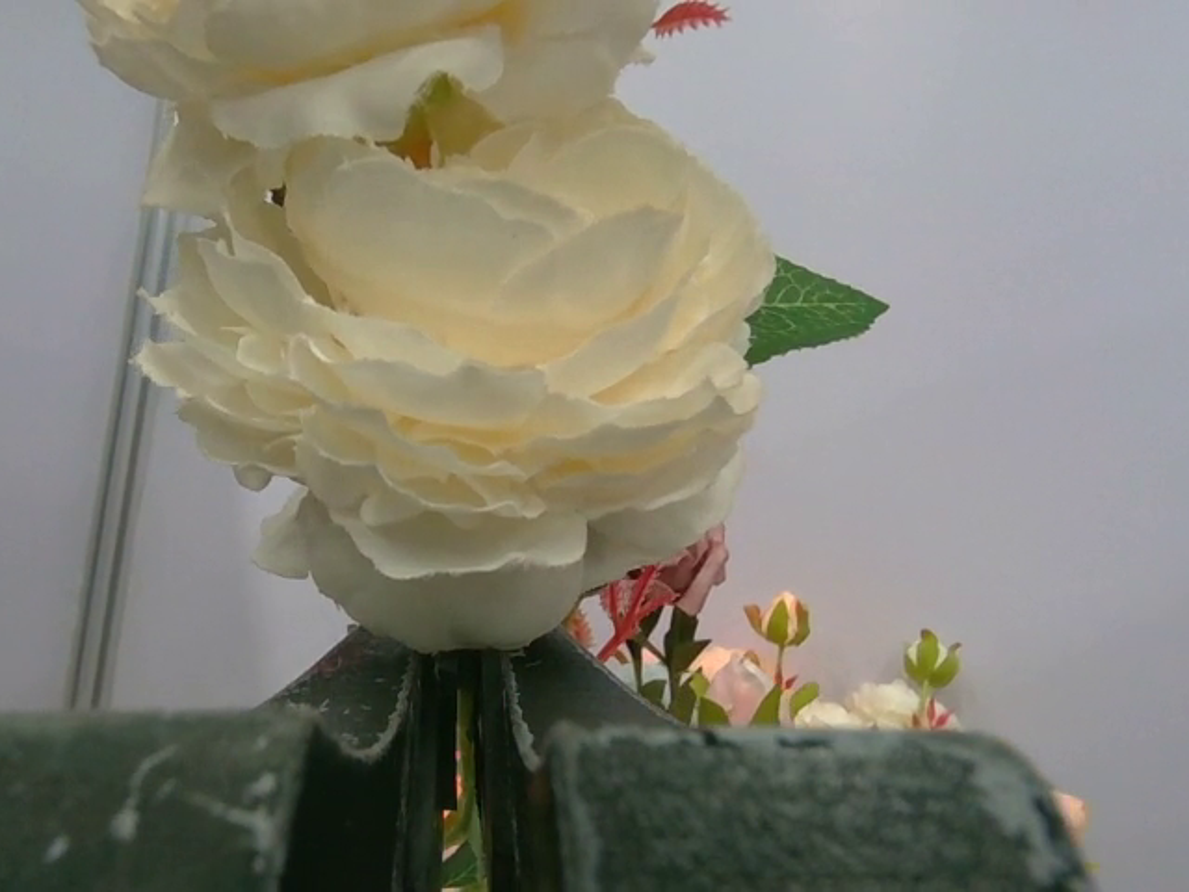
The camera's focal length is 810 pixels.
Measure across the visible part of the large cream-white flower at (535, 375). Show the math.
Actual size ≈ 6.0 cm
Opposite edges: (179, 393), (746, 365)
Size in the image = sqrt((746 - 179)^2 + (393 - 365)^2) = 568 px
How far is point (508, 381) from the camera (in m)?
0.072
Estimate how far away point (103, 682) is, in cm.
80.1
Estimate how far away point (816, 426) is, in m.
0.512
